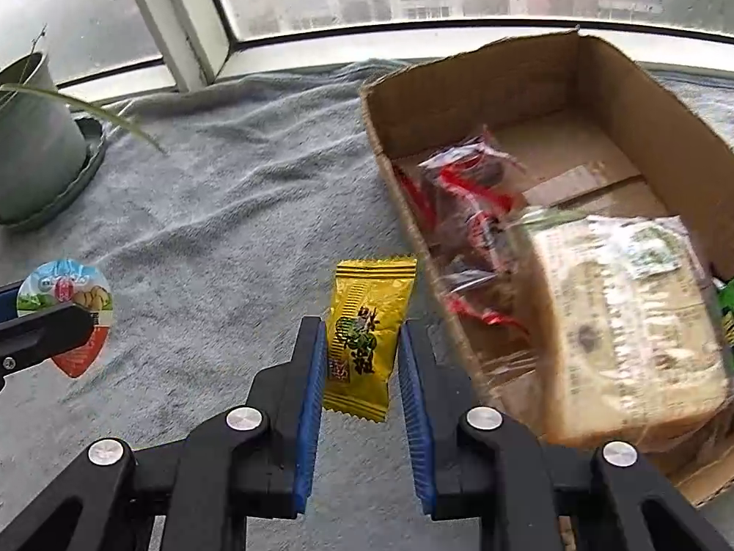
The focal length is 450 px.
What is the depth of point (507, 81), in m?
0.276
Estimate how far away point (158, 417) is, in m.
0.214
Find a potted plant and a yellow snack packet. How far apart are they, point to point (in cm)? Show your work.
Potted plant: pixel (3, 144), depth ≈ 28.6 cm
Yellow snack packet: pixel (365, 338), depth ≈ 11.8 cm
Offset across the image ≈ 30.9 cm
Depth offset = 28.6 − 11.8 = 16.8 cm
Total distance = √(offset across the image² + depth offset²) = √(30.9² + 16.8²) = 35.2 cm
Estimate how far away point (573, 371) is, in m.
0.151
